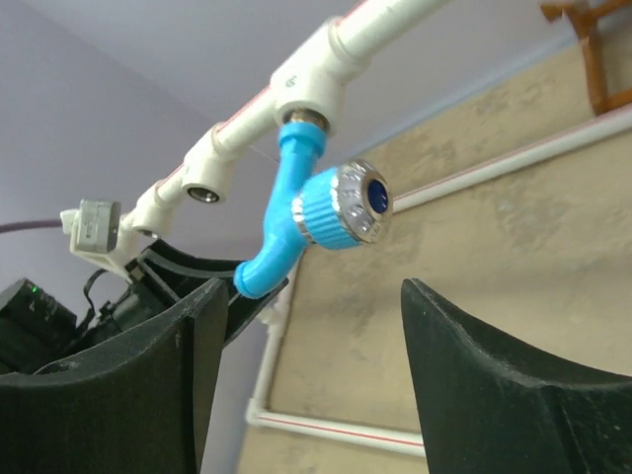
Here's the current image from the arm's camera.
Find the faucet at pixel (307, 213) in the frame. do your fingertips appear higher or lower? lower
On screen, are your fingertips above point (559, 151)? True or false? false
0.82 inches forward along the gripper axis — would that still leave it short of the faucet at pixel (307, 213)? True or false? true
